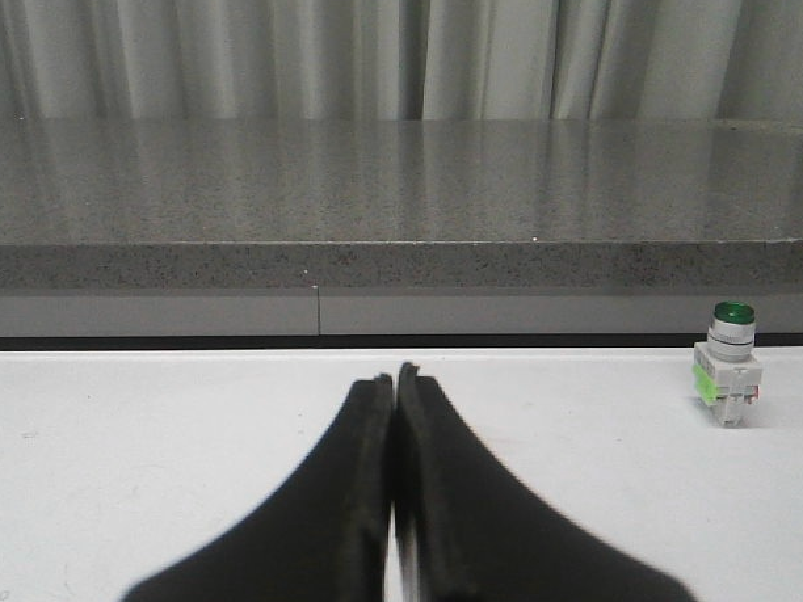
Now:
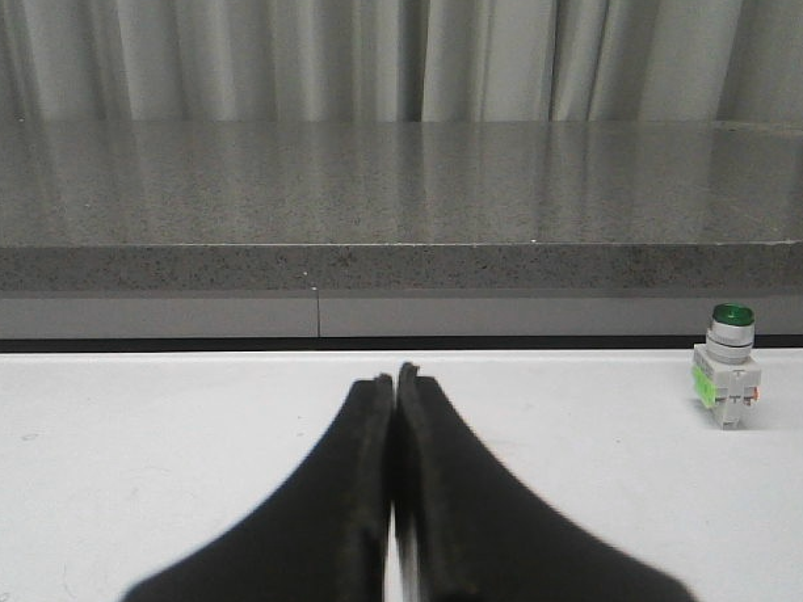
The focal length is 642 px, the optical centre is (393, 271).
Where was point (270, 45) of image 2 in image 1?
[271, 43]
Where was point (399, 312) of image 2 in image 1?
[400, 311]
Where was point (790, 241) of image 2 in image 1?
[791, 240]
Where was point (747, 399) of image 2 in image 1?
[748, 397]
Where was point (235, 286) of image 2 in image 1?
[235, 284]
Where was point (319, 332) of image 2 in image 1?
[319, 330]
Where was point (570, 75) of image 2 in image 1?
[570, 74]
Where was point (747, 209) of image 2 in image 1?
[748, 207]
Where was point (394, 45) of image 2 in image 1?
[394, 43]
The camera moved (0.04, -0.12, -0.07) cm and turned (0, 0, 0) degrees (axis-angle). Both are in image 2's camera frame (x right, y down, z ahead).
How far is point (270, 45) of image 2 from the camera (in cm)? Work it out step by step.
In image 1: (271, 43)
Lens distortion: small
Corrected for the turn = (271, 43) rotated by (0, 0, 0) degrees = (271, 43)
Shift in y = 43 - 45 = -2 px, too small to triangulate
Depth by eye ~ 105.6 cm
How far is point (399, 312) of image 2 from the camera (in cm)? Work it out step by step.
In image 1: (400, 311)
Lens distortion: small
Corrected for the turn = (400, 311) rotated by (0, 0, 0) degrees = (400, 311)
Shift in x = 400 - 399 = 1 px, too small to triangulate
Depth by eye ~ 53.8 cm
